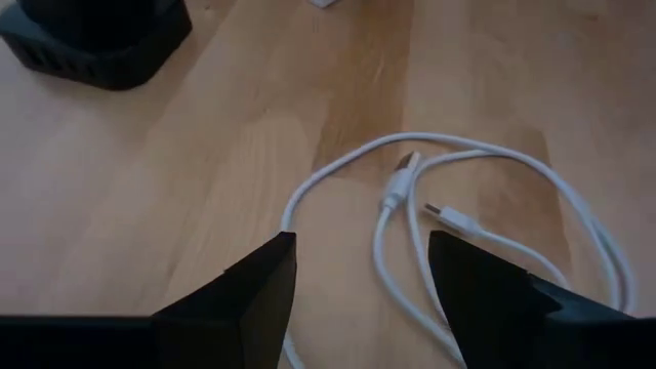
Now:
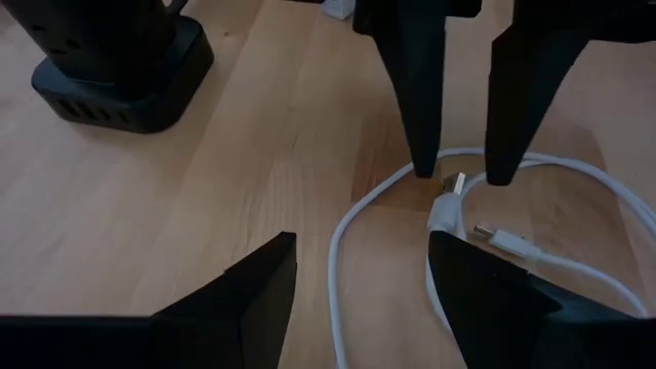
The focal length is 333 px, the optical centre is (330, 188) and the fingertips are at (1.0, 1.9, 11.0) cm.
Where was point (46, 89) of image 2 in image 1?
[11, 33]
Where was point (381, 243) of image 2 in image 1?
[335, 212]
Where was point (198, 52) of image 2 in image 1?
[176, 19]
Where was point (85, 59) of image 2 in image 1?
[55, 5]
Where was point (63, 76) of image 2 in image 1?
[29, 21]
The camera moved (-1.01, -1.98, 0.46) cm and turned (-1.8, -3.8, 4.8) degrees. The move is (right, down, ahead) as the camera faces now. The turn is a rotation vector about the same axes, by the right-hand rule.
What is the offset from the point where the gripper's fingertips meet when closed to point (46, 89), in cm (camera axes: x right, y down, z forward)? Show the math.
Same point in image 1: (11, 33)
Lens distortion: small
With the camera's turn undone = (11, 33) rotated by (1.8, 3.8, -4.8) degrees = (36, 55)
Parallax in y = 55 - 89 = -34 px
Pixels from centre = 55 - 188 = -133 px
Depth = (focal length * move down - pixels from centre * move ahead) / parallax = (333 * (-1.98) - (-133) * 0.46) / (-34) = (-659.34 - (-61.18)) / (-34) = -598.16 / (-34) = 17.6 cm
Right of the camera ≈ -15.2 cm
Down from the camera ≈ -5.3 cm
Offset = (right, down, depth) - fingertips = (-15.2, -5.3, 17.6) - (1.0, 1.9, 11.0) = (-16.2, -7.2, 6.6) cm
Between the fingers? no
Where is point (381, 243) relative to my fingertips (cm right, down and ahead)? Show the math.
Same point in image 1: (335, 212)
Lens distortion: small
With the camera's turn undone = (335, 212) rotated by (1.8, 3.8, -4.8) degrees = (359, 200)
Parallax in y = 200 - 243 = -43 px
Pixels from centre = 200 - 188 = 12 px
Depth = (focal length * move down - pixels from centre * move ahead) / parallax = (333 * (-1.98) - 12 * 0.46) / (-43) = (-659.34 - 5.52) / (-43) = -664.86 / (-43) = 15.5 cm
Right of the camera = (x - centre x) * depth / focal length = (381 - 330) * 15.5 / 333 = 2.4 cm
Down from the camera = (y - centre y) * depth / focal length = (243 - 188) * 15.5 / 333 = 2.6 cm
Offset = (right, down, depth) - fingertips = (2.4, 2.6, 15.5) - (1.0, 1.9, 11.0) = (1.4, 0.7, 4.5) cm
Between the fingers? no
